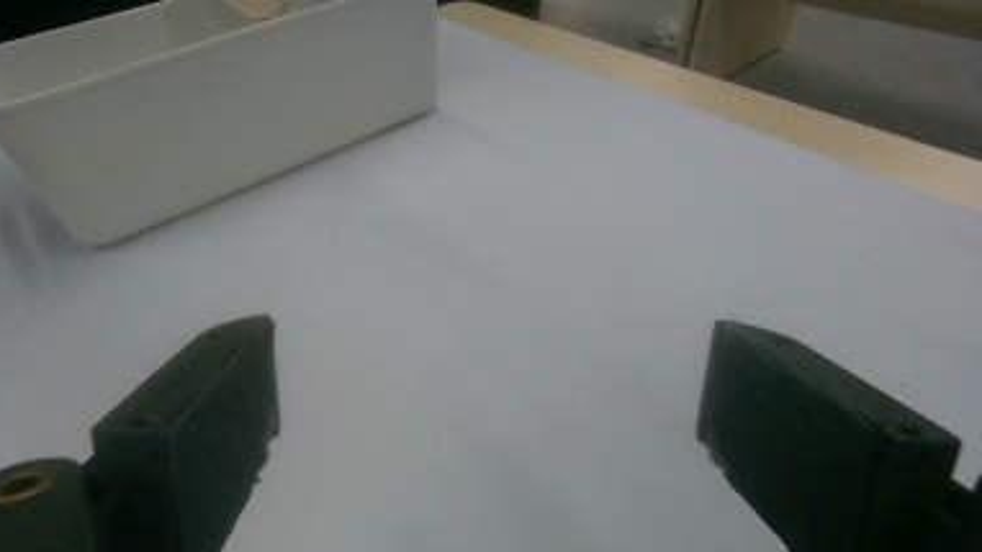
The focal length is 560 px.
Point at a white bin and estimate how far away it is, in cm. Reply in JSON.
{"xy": [150, 106], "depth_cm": 29.5}
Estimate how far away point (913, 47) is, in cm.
181.3
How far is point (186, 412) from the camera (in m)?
0.07
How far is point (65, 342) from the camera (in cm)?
28.0
